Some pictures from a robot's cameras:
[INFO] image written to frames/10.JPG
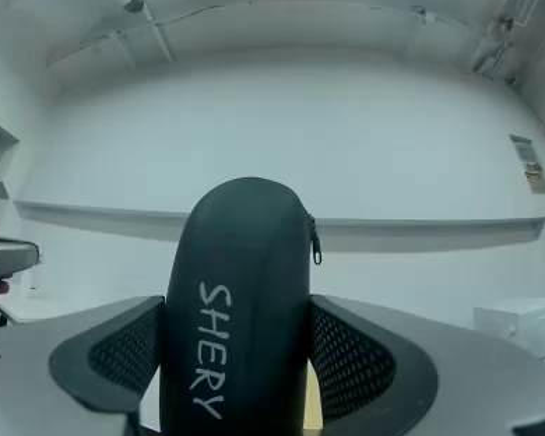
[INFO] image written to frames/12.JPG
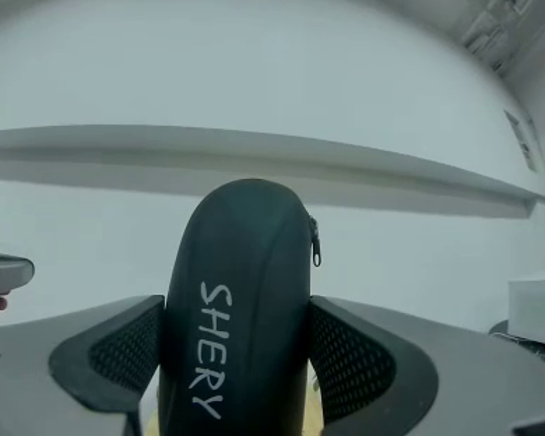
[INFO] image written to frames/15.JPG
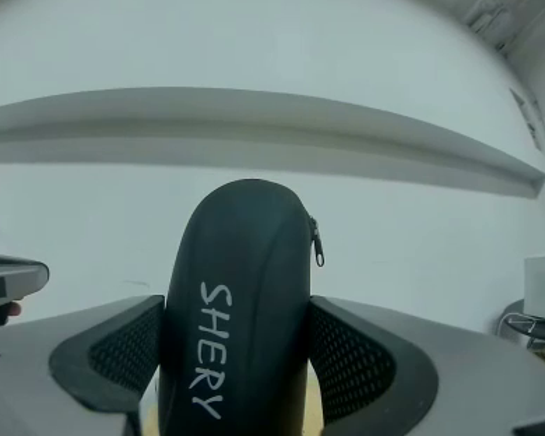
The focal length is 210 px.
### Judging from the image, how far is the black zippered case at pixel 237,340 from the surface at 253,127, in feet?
Around 2.0 ft.

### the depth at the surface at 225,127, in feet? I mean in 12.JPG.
Somewhere near 1.8 ft.

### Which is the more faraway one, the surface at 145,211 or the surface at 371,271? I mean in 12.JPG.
The surface at 371,271 is the farther one.

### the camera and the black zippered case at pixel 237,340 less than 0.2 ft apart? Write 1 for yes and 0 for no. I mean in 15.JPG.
0

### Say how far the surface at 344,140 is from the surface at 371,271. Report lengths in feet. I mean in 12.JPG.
It's about 1.5 ft.

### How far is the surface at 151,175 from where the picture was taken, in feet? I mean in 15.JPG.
Looks like 1.8 ft.

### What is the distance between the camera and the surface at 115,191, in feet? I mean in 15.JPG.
The surface at 115,191 sits about 1.7 ft away.

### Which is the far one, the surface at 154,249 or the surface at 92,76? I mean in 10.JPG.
The surface at 92,76.

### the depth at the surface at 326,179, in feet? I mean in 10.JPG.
I'd estimate 4.2 ft.

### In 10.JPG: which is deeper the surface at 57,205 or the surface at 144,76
The surface at 144,76 is the more distant one.

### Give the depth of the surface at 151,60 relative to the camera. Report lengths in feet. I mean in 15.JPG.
1.4 ft, roughly.

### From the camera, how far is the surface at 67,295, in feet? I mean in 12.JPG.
Its depth is about 1.6 ft.

